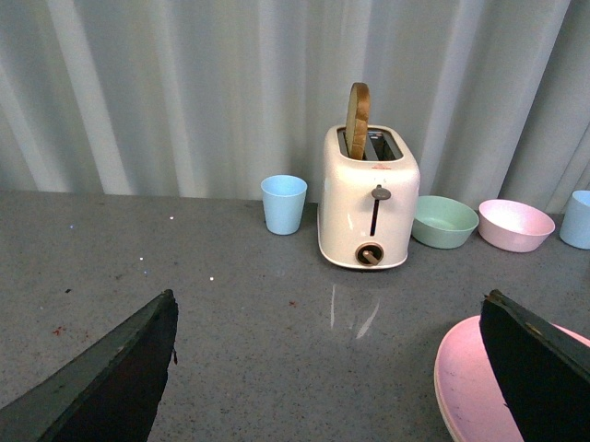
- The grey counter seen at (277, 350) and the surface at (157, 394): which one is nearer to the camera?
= surface at (157, 394)
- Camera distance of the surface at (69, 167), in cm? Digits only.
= 74.2
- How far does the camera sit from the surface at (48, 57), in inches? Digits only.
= 25.0
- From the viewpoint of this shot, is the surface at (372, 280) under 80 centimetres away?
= yep
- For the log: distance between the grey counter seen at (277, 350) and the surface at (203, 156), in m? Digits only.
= 0.422
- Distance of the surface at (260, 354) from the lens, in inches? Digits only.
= 16.7
